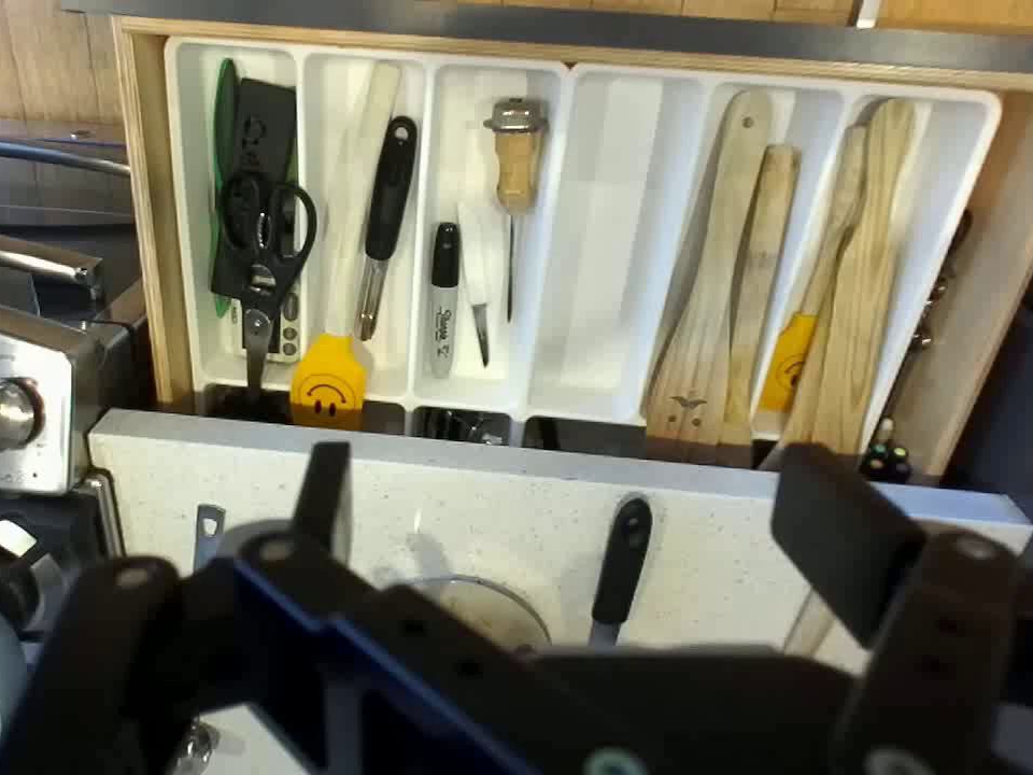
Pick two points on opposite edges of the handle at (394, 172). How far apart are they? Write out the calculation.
Actual size ≈ 11.1 cm
Opposite edges: (377, 258), (405, 118)
Size in pixels = √((405 - 377)² + (258 - 118)²) = 143 px
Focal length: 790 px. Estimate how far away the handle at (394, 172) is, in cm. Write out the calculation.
Depth = focal length · actual size / size in pixels = 790 · 11.1 / 143 = 61.3 cm
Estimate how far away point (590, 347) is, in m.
0.680
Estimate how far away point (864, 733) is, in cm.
7.3
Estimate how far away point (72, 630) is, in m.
0.097
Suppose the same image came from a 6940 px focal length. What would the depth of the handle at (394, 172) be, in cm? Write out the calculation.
Depth = focal length · actual size / size in pixels = 6940 · 11.1 / 143 = 538.7 cm
